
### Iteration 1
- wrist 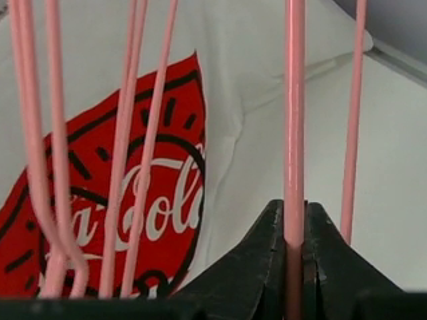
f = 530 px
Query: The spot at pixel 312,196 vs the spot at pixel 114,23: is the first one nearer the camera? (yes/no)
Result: No.

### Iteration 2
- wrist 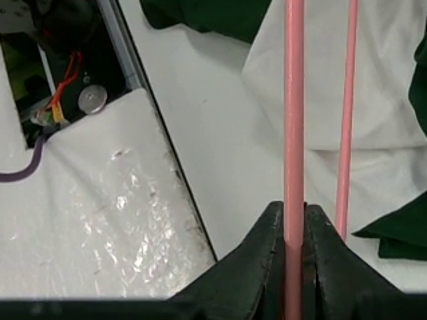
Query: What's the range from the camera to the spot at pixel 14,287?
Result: About 0.494 m.

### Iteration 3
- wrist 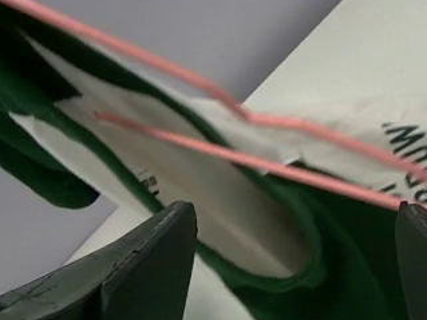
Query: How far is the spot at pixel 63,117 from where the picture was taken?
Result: About 0.246 m.
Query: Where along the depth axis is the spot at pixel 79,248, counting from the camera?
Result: About 0.864 m.
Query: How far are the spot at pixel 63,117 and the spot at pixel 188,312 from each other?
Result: About 0.442 m.
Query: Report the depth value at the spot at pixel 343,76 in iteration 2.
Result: About 0.393 m.
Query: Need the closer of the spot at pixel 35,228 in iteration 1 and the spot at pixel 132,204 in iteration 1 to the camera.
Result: The spot at pixel 35,228 in iteration 1.

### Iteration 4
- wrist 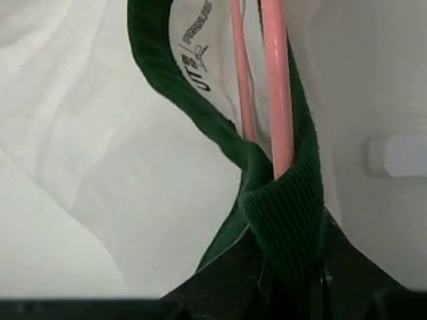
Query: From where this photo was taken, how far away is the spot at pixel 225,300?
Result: About 0.080 m.

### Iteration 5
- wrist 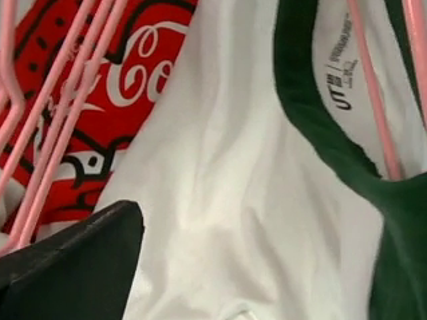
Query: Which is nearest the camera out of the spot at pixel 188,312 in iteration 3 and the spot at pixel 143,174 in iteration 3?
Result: The spot at pixel 143,174 in iteration 3.
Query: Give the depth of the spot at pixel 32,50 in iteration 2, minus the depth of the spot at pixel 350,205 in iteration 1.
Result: 0.106 m.
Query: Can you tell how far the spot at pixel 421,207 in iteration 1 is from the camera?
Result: About 0.449 m.
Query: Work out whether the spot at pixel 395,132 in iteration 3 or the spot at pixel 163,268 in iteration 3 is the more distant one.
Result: The spot at pixel 395,132 in iteration 3.
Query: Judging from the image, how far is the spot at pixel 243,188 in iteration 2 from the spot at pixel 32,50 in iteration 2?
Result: About 0.283 m.
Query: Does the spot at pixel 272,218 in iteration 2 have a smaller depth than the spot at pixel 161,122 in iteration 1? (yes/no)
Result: Yes.
